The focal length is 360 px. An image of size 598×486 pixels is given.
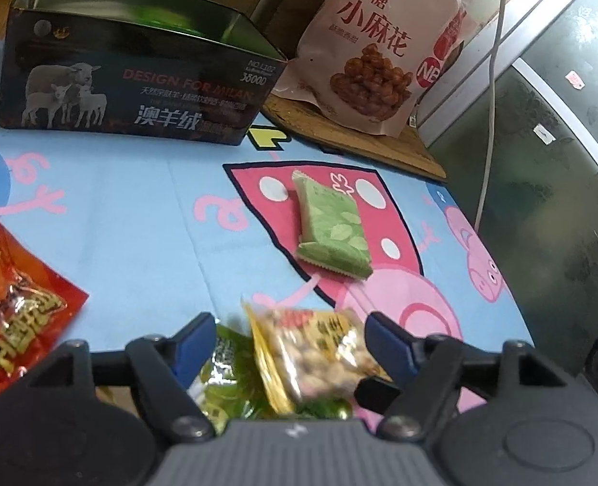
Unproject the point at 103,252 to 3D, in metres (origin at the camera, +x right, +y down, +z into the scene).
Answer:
(-0.104, 0.005, 0.171)

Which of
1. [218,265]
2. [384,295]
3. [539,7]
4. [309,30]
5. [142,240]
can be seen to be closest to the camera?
[142,240]

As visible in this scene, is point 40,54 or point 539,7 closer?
point 40,54

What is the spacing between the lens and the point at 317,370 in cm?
17.1

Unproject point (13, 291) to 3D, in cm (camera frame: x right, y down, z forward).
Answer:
(-12.6, 2.2, 12.0)

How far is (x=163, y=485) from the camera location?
0.144 feet

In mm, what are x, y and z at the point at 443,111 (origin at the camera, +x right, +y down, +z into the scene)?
(278, -250, 612)

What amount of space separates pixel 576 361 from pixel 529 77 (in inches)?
19.53

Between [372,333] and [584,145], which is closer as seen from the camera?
[372,333]

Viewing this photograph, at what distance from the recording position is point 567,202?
46.5 centimetres

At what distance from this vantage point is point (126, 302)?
0.163 meters

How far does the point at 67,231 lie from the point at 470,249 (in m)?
0.459

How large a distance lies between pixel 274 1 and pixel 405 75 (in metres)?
0.184

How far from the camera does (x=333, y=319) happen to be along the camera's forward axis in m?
0.202

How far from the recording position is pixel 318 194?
275 millimetres

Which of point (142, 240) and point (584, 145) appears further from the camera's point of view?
point (584, 145)

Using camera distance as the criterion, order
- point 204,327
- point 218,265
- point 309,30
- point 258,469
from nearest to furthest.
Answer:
point 258,469, point 204,327, point 218,265, point 309,30

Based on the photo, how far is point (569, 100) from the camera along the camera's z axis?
0.435 meters

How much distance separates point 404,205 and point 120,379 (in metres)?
0.371

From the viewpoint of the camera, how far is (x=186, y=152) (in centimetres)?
25.3

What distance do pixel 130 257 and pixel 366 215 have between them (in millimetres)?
226

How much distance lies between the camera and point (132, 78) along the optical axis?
19.4cm

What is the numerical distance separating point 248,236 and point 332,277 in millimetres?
68
